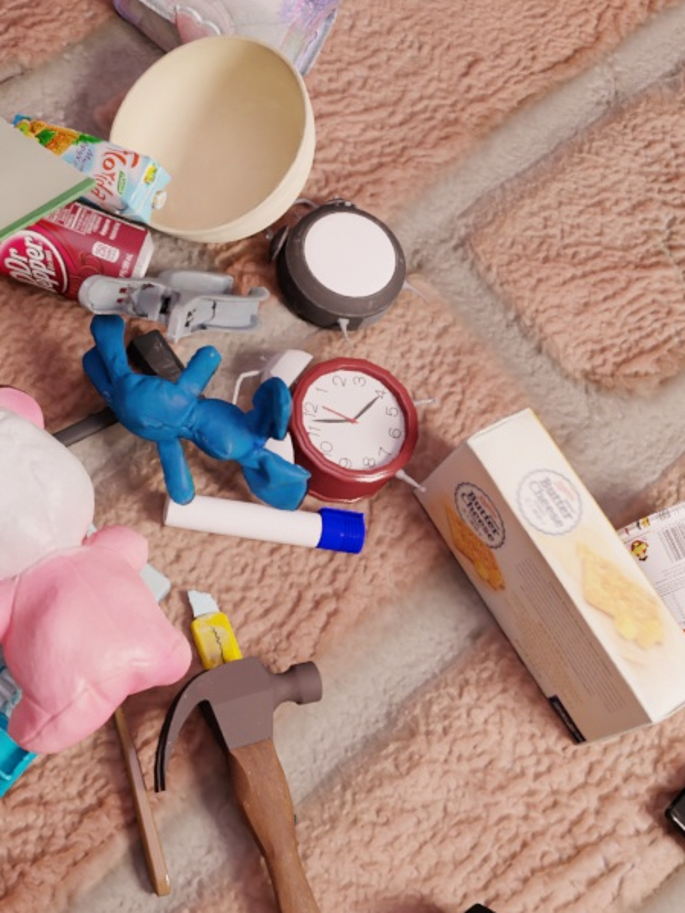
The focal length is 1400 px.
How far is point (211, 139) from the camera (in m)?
0.953
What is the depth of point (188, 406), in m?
0.852
